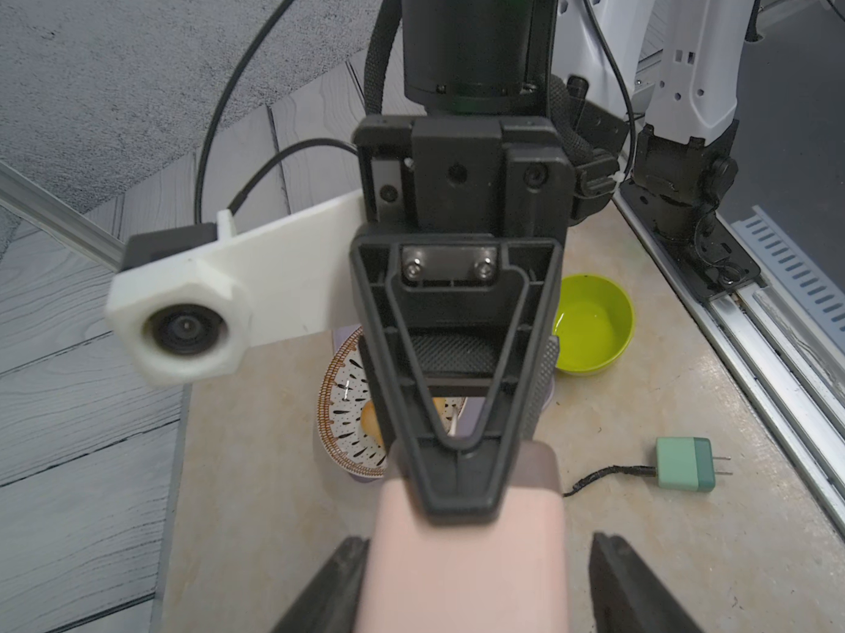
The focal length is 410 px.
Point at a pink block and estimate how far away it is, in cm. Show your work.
Pixel: (460, 599)
Opposite edges: (370, 550), (565, 550)
Size in the image = 565 - 370 = 195 px
Physical size: about 3.8 cm
Distance from the camera = focal length * physical size / size in the image = 410 * 3.8 / 195 = 8.0 cm
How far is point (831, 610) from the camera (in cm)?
31.1
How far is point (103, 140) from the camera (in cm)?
54.1
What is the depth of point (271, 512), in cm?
50.0
